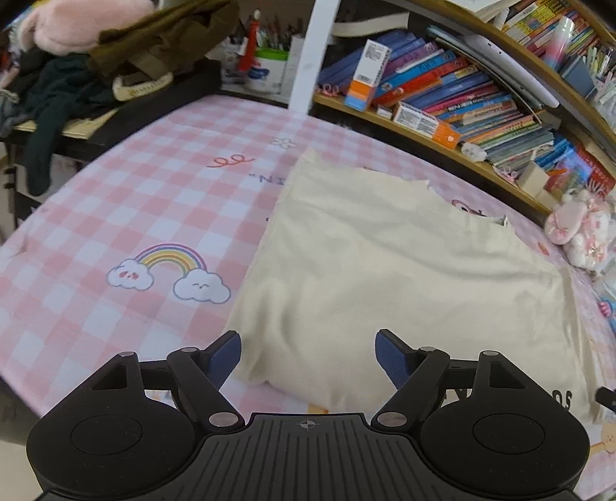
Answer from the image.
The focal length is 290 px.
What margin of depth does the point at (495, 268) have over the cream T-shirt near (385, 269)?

2.4 in

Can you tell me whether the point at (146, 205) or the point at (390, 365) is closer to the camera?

the point at (390, 365)

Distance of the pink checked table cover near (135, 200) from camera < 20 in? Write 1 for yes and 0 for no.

1

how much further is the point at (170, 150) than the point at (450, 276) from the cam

2.0 in

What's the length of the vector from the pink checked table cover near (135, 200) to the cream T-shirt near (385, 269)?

10.1 in

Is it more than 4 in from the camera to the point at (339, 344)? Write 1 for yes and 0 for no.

1

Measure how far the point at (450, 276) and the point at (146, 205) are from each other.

12.5 in

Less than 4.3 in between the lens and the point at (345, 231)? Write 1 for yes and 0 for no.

0

